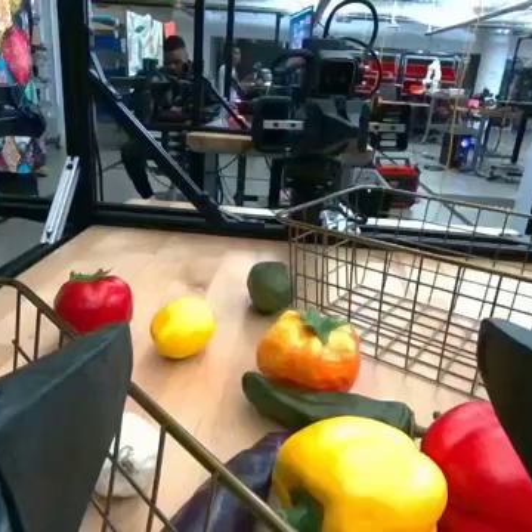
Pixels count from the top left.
> Answer false or true: in the wrist camera view, the gripper is to the right of the red pepper seen at <494, 504>.
false
> To move the red pepper seen at <494, 504> onto the spot of the orange-yellow tomato seen at <306, 352> by the shortest path, which way does it go in the image, left or right?
left
> Would the yellow pepper seen at <356, 481> need a longer hook than the orange-yellow tomato seen at <306, 352> to pull it in to the camera?
no
> If a level laser beam moves upward across the image from its bottom, which of the orange-yellow tomato seen at <306, 352> or the yellow pepper seen at <356, 481> does it cross first?
the yellow pepper
